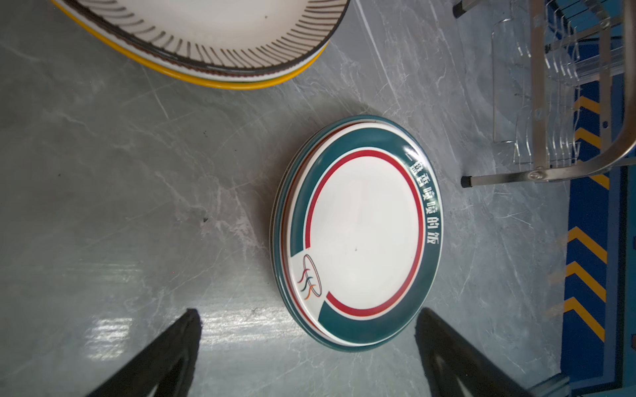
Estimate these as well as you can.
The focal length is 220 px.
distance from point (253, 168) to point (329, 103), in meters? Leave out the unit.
0.098
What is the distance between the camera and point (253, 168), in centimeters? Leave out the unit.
18.2
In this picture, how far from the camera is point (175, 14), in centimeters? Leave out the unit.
13.5
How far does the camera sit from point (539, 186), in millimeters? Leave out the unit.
459
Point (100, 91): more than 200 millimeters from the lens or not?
No.
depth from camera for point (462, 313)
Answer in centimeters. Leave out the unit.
32.5
